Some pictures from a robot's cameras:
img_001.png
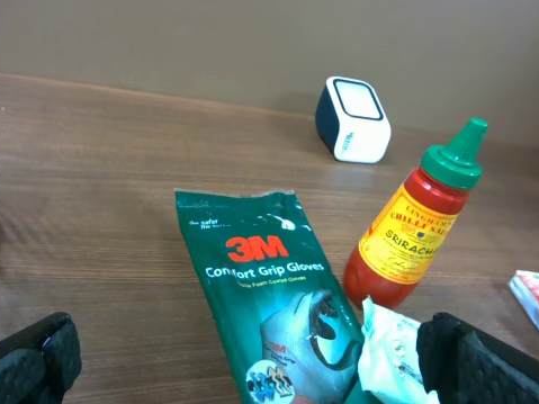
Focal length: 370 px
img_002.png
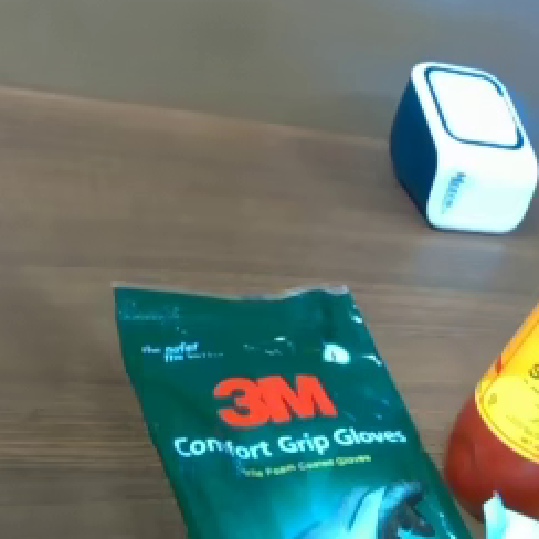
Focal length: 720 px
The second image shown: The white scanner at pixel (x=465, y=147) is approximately 11 cm in width.
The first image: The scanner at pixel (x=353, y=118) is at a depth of 53 cm.
